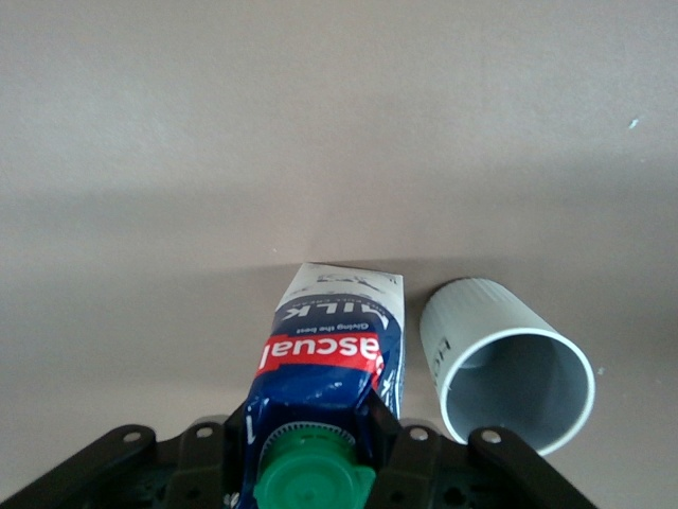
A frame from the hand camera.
Query: Which is closer: the milk at [329, 365], the spot at pixel [123, 257]?
[A] the milk at [329, 365]
[B] the spot at pixel [123, 257]
Result: [A]
Query: Give the depth of the spot at pixel [105, 455] relative to the camera.
[A] 32.0 cm
[B] 56.6 cm
[C] 18.1 cm
[D] 10.3 cm
Result: [D]
Query: Figure out the depth difference between the spot at pixel [136, 113] and the closer spot at pixel [398, 396]
[A] 10.8 cm
[B] 16.8 cm
Result: [A]
Query: What's the straight distance from the spot at pixel [123, 257] over to the milk at [329, 365]?
[A] 23.6 cm
[B] 81.7 cm
[C] 12.7 cm
[D] 43.9 cm
Result: [A]
Query: Which of the spot at pixel [341, 456] and the spot at pixel [438, 275] is at the front, depth-wise?
[A] the spot at pixel [438, 275]
[B] the spot at pixel [341, 456]
Result: [B]
Query: In the actual world, the spot at pixel [136, 113] is how far from the spot at pixel [516, 457]?
[A] 102.5 cm
[B] 29.7 cm
[C] 55.1 cm
[D] 190.5 cm
Result: [B]
